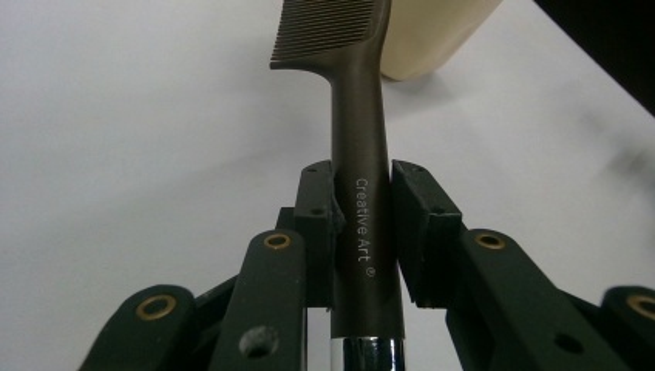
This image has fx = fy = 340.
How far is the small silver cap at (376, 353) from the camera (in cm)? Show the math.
True size ≈ 1.7 cm
Endpoints: (331, 353), (403, 353)
Size in pixels = 403 - 331 = 72 px
Distance from the camera = focal length × true size / size in pixels = 340 × 1.7 / 72 = 8.0 cm
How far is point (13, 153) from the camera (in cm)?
13.0
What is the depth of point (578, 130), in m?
0.363
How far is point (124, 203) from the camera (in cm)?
13.8
